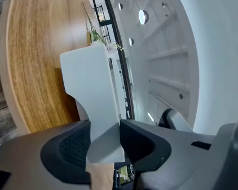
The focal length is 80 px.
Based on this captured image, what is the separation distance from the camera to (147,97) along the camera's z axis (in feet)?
21.40

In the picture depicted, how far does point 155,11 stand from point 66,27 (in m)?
5.30

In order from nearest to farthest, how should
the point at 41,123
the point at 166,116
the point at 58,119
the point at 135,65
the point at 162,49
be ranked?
the point at 41,123 → the point at 58,119 → the point at 166,116 → the point at 162,49 → the point at 135,65

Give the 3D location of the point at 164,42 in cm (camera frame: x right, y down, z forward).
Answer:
(241.2, -247.8, 362.6)

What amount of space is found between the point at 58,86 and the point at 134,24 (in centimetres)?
669.2

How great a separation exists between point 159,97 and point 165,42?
11.096 ft

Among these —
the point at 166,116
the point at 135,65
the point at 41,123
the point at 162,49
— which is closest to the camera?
the point at 41,123

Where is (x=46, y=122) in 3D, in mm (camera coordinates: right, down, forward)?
(-76, 34, 73)

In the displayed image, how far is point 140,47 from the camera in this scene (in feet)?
17.03

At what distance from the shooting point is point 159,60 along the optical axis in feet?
15.28

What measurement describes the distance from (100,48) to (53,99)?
0.282ft

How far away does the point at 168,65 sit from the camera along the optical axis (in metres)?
4.01

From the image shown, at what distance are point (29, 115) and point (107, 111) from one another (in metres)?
0.08

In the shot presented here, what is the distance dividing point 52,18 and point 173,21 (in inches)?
167.22

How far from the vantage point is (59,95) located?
0.10m

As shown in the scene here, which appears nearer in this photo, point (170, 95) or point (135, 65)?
point (170, 95)

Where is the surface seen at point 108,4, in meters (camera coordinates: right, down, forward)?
(-0.099, -1.257, 0.781)

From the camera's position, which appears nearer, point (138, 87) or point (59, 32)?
point (59, 32)

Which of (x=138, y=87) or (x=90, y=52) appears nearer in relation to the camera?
(x=90, y=52)

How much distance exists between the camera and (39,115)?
6.5cm

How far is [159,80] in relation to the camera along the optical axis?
524.0cm

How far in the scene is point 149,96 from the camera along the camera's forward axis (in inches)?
254.65
